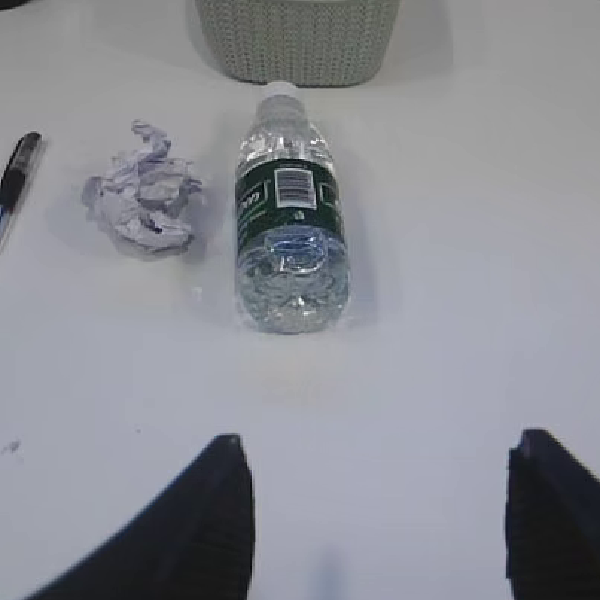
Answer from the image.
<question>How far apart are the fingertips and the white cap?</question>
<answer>40 cm</answer>
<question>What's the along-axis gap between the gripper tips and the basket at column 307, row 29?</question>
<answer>44 cm</answer>
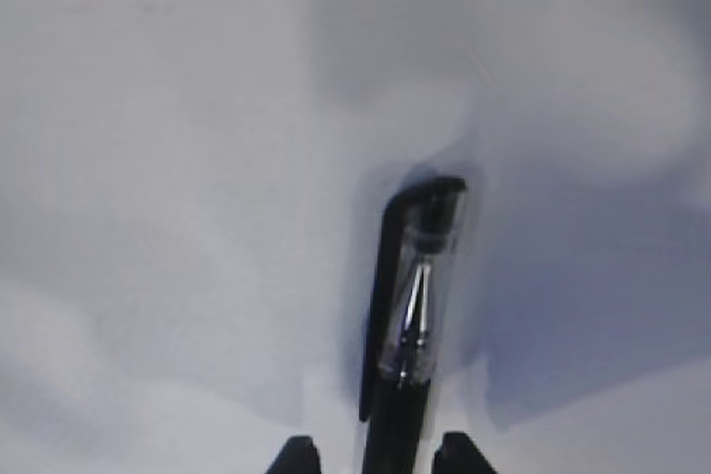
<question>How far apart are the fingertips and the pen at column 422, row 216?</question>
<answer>4 cm</answer>
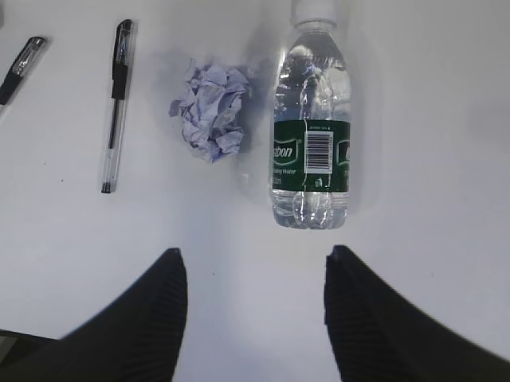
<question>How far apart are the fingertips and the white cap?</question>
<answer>24 cm</answer>
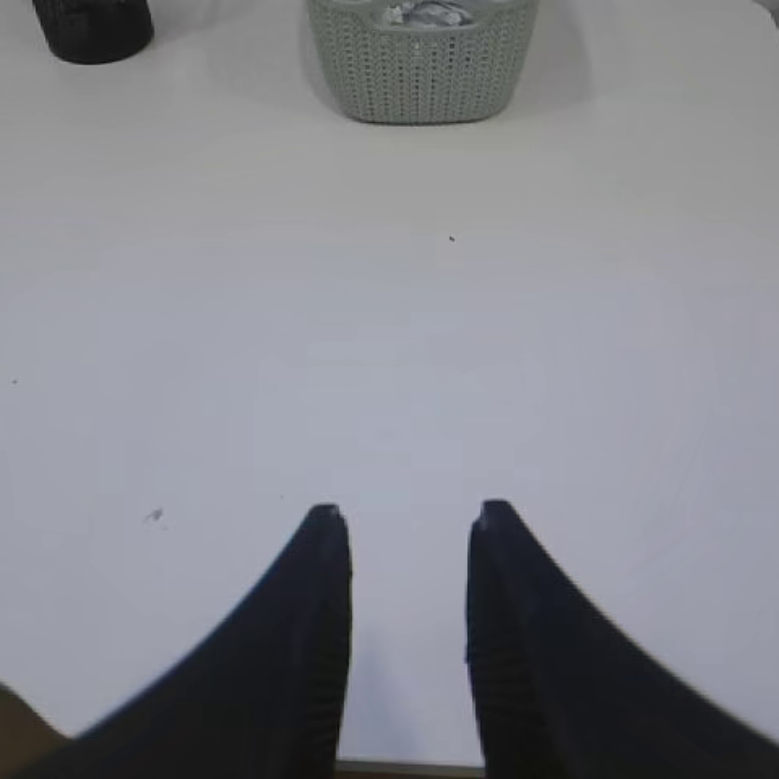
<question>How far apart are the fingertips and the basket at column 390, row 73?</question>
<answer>44 cm</answer>
